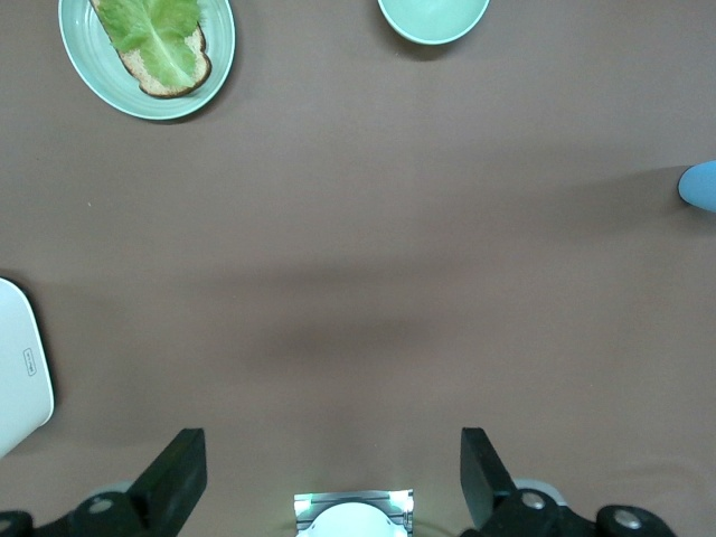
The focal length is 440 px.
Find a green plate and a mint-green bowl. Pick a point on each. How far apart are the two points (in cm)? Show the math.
Green plate: pixel (95, 60), depth ≈ 51.9 cm
Mint-green bowl: pixel (423, 21), depth ≈ 52.2 cm
Offset across the image ≈ 39.9 cm
Depth offset = 52.2 - 51.9 = 0.3 cm
Straight-line distance = √(offset across the image² + depth offset²) = √(39.9² + 0.3²) = 39.9 cm
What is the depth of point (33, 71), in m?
0.529
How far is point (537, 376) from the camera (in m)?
0.671
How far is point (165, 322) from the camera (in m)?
0.618
